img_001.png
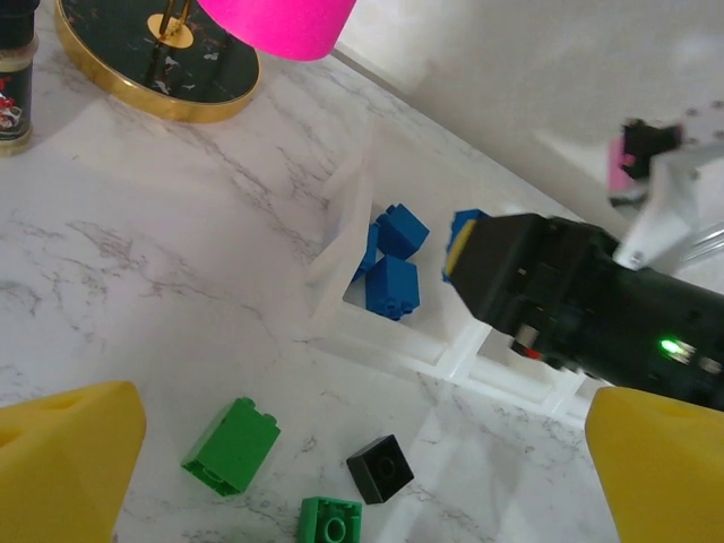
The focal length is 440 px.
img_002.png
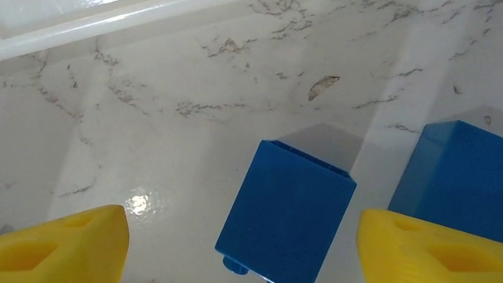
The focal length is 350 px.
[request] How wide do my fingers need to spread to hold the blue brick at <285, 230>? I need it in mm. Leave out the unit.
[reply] 32
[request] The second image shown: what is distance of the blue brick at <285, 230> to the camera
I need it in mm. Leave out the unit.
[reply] 104
